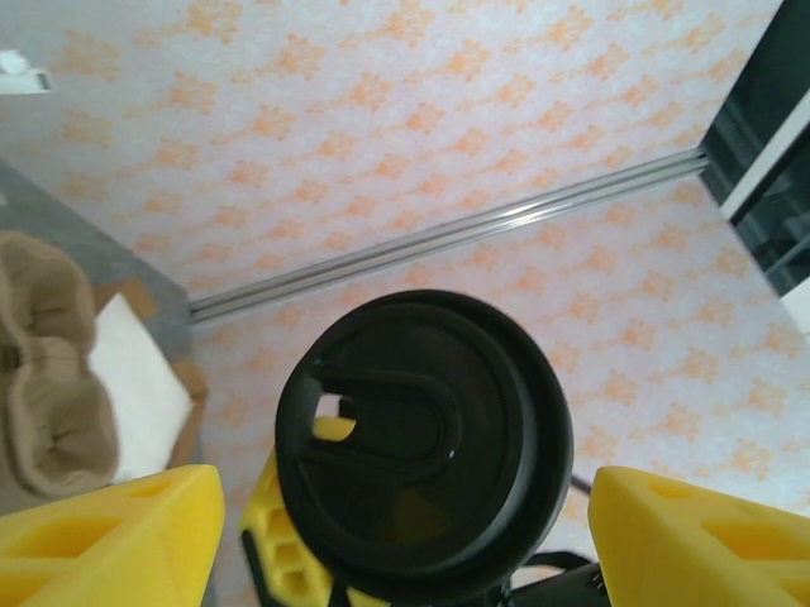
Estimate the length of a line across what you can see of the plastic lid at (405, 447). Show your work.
True size ≈ 8.2 cm
Endpoints: (276, 447), (570, 447)
Size in the image = 570 - 276 = 294 px
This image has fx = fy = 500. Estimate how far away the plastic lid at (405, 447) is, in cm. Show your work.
Depth = focal length × true size / size in the image = 500 × 8.2 / 294 = 13.9 cm
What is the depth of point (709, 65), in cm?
68.8
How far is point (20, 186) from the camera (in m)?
0.557
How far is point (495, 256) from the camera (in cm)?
87.9
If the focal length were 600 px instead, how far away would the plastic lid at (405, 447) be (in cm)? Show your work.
Depth = focal length × true size / size in the image = 600 × 8.2 / 294 = 16.7 cm
